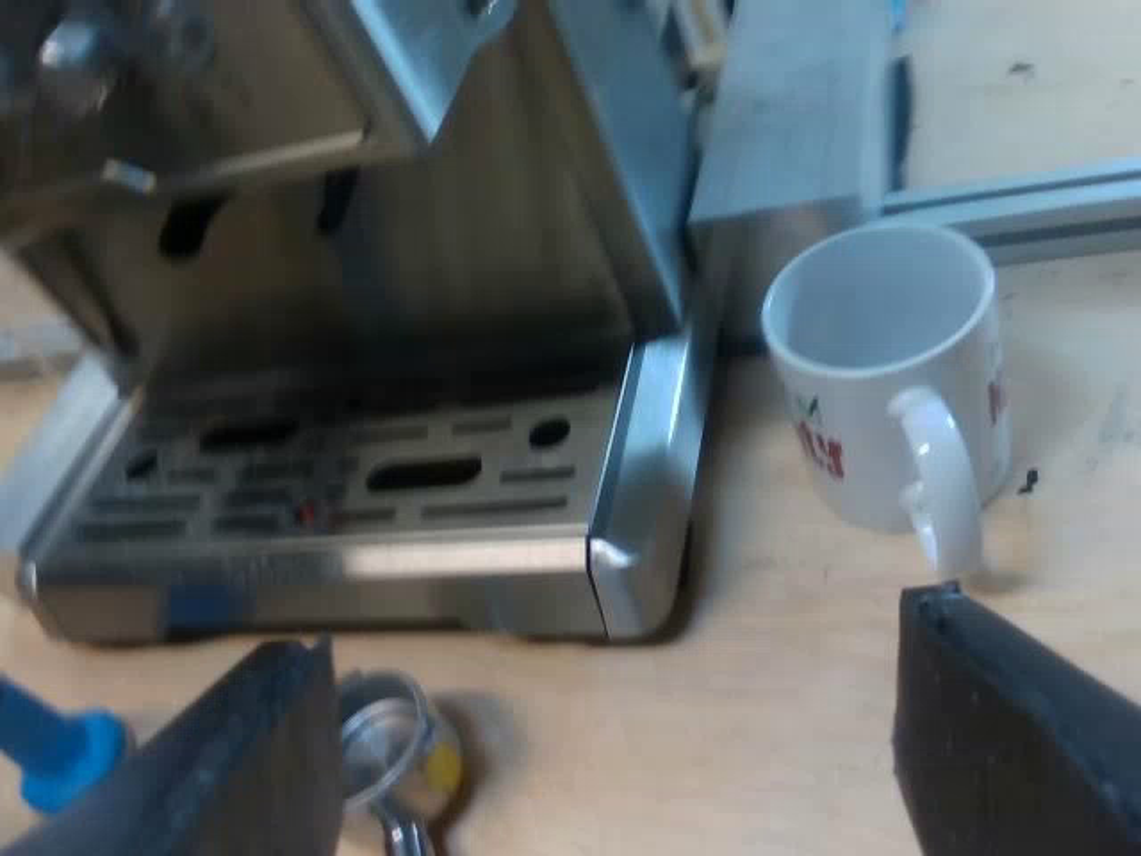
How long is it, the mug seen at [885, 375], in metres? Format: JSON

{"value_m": 0.120}

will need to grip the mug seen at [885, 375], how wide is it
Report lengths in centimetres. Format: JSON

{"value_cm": 7.8}

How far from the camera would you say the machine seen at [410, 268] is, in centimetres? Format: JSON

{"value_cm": 48.1}

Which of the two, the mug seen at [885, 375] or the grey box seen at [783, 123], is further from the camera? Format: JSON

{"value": "grey box"}

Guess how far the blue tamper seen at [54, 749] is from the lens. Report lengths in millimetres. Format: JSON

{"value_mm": 467}

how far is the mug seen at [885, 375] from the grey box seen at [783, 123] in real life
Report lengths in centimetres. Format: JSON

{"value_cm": 19.3}

